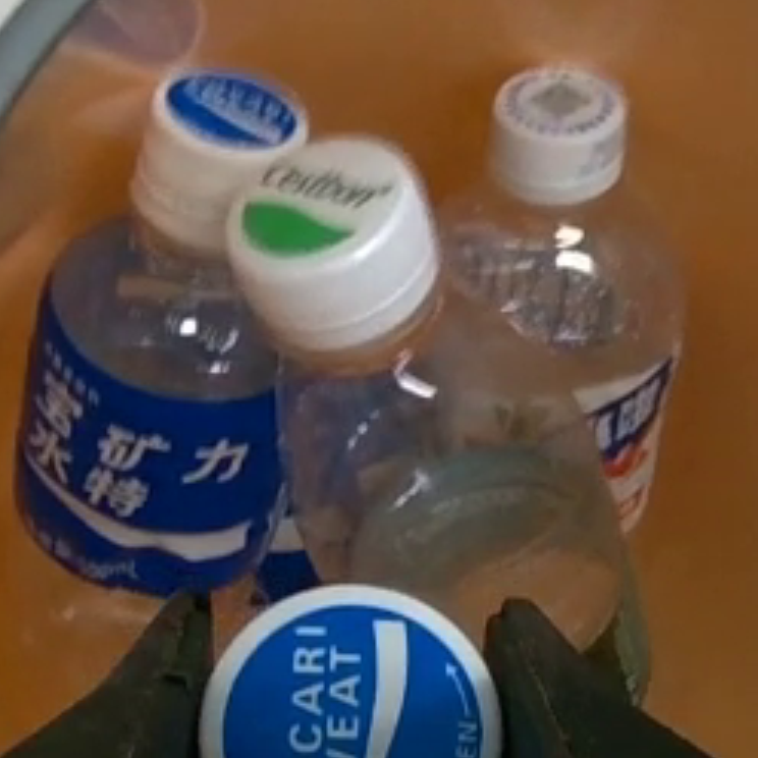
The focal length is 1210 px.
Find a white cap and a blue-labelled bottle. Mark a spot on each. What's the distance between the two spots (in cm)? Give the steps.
White cap: pixel (331, 242), depth ≈ 18.8 cm
Blue-labelled bottle: pixel (148, 441), depth ≈ 21.8 cm
Gap in the image plane ≈ 4.6 cm
Depth gap = 21.8 - 18.8 = 3.0 cm
Straight-line distance = √(gap in the image plane² + depth gap²) = √(4.6² + 3.0²) = 5.5 cm
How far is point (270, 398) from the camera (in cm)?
22.3
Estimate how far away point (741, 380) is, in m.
0.305
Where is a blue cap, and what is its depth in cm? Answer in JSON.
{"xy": [349, 722], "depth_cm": 11.7}
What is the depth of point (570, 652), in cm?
12.2
